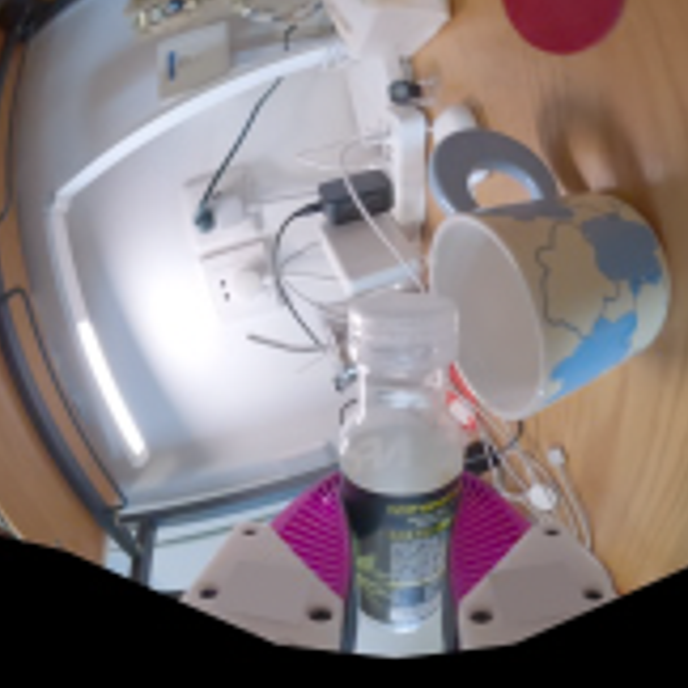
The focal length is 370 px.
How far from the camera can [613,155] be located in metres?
0.116

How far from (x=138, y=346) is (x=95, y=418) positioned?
154 mm

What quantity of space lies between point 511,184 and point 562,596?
0.221m

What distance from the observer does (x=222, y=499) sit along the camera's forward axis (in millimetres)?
497

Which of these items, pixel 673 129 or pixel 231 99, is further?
pixel 231 99

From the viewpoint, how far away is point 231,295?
0.435 m

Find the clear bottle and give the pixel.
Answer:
(401, 443)

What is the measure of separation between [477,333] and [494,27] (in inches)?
7.32

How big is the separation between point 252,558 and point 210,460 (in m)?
0.478

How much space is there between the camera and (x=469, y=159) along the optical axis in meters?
0.152

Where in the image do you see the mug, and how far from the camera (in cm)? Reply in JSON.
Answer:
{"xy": [549, 286], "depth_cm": 9.7}

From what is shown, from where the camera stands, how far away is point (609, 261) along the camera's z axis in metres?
0.101

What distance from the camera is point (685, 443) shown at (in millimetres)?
117

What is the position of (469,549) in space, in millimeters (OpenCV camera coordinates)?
(32, 58, 88)

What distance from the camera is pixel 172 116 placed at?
0.958ft

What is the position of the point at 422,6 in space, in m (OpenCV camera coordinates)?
(0.041, -0.219, 0.160)

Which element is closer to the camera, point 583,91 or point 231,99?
point 583,91

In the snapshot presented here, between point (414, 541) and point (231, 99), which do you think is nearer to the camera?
point (414, 541)

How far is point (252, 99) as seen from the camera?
14.13 inches
